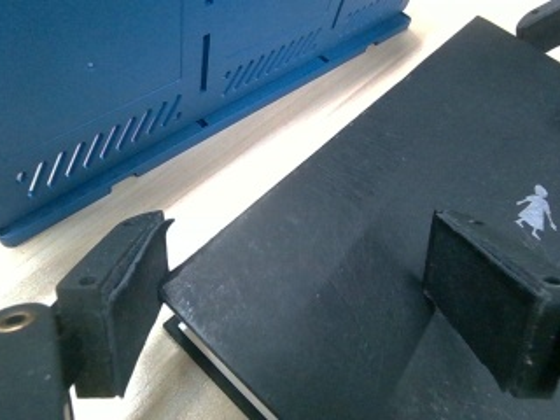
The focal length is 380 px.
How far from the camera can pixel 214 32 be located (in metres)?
0.128

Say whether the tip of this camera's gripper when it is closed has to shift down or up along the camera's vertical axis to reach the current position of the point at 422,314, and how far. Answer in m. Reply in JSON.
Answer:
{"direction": "down", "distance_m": 0.020}

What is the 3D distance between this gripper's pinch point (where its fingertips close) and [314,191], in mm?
15

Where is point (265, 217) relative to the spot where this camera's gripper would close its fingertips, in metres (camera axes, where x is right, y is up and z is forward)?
(-0.008, 0.005, -0.007)

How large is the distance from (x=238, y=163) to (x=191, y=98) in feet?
0.108

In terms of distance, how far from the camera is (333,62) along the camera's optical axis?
203 millimetres

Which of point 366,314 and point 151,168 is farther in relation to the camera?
point 151,168

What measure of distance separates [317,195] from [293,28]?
3.48 inches

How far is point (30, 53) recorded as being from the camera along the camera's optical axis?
8.6cm

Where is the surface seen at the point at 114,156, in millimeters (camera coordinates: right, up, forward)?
(-60, 19, 134)

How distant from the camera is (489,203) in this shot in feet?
0.423

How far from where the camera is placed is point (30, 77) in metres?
0.090

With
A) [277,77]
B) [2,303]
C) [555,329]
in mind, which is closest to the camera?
[555,329]

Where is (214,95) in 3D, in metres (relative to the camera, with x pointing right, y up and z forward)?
(-0.027, 0.047, 0.155)

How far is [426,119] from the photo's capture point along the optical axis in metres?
0.144

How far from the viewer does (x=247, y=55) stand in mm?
152

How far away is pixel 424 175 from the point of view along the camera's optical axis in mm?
129

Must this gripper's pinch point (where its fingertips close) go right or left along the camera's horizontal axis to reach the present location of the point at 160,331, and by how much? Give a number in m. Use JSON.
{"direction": "left", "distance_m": 0.042}

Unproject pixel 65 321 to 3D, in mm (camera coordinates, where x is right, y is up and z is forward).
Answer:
(-36, -19, 61)

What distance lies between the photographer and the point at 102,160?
13.1 centimetres

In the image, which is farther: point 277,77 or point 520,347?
point 277,77

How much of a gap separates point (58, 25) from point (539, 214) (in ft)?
0.504

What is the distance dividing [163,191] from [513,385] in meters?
0.122

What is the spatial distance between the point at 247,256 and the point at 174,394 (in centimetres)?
5.1

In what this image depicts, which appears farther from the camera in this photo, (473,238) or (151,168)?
(151,168)

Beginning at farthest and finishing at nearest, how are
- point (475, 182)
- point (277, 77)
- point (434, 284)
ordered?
1. point (277, 77)
2. point (475, 182)
3. point (434, 284)

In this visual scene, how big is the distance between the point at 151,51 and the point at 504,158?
128mm
